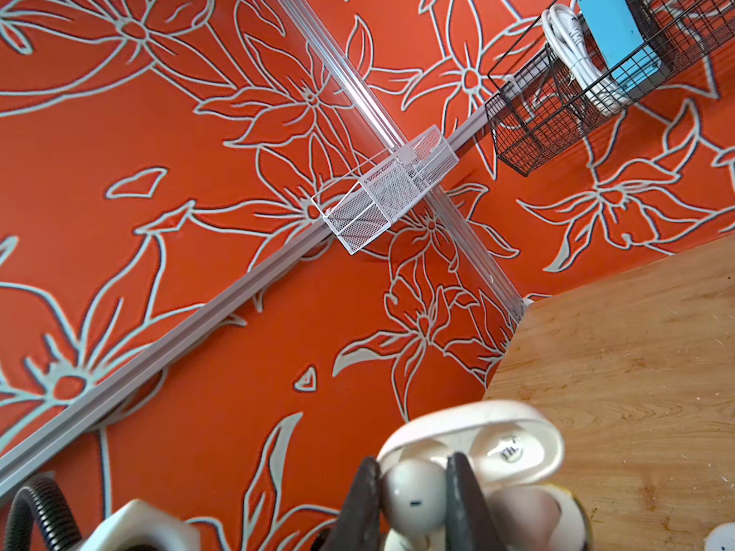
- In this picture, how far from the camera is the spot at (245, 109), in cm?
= 71.8
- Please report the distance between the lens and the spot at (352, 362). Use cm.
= 66.5
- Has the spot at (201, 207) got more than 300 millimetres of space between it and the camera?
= Yes
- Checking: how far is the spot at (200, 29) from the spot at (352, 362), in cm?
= 63.4
